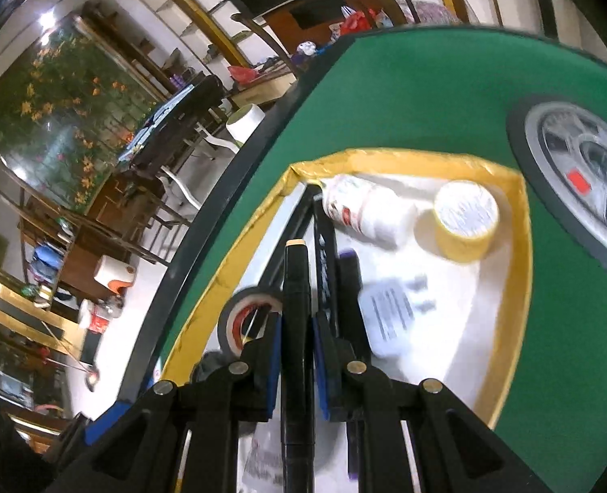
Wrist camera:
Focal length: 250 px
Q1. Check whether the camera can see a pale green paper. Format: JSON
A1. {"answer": false}

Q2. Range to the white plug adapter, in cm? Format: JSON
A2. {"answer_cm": 11.4}

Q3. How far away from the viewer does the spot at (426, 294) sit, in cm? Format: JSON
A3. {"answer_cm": 13.5}

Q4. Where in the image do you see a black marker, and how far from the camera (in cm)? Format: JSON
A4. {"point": [297, 345], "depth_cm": 10.6}

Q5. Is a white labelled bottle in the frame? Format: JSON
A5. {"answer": true}

